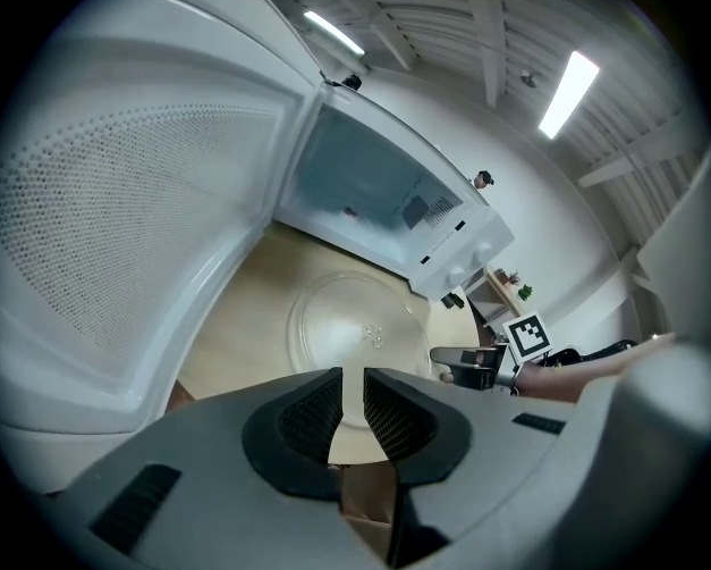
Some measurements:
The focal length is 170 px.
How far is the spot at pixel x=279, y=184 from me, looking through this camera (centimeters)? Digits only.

22.7

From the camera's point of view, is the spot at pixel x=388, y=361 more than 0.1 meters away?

Yes.

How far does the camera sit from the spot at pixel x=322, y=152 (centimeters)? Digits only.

39.4

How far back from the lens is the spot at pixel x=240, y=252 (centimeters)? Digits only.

19.9

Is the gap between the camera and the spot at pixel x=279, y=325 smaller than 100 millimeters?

No.

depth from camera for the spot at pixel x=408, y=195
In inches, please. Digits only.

18.2

